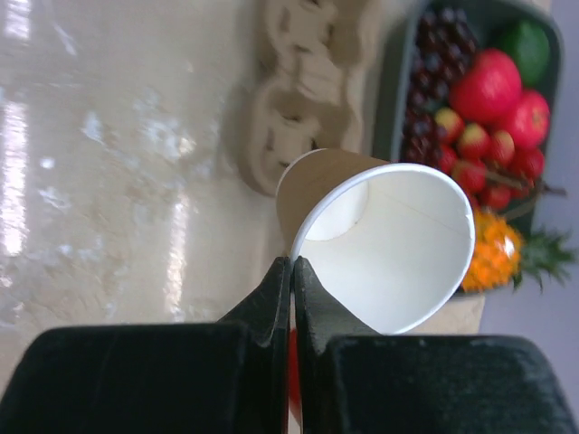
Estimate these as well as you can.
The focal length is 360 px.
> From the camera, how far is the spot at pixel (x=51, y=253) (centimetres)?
Somewhere near 31.4 centimetres.
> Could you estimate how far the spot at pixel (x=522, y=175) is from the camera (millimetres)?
Roughly 425 millimetres.
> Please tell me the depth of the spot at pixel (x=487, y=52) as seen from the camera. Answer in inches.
Estimated at 16.0 inches.
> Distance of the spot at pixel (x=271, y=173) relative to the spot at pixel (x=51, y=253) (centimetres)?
Around 21.0 centimetres, point to point.
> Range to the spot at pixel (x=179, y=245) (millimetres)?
Roughly 358 millimetres from the viewpoint.
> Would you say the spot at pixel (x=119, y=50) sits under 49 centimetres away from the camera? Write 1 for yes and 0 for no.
1
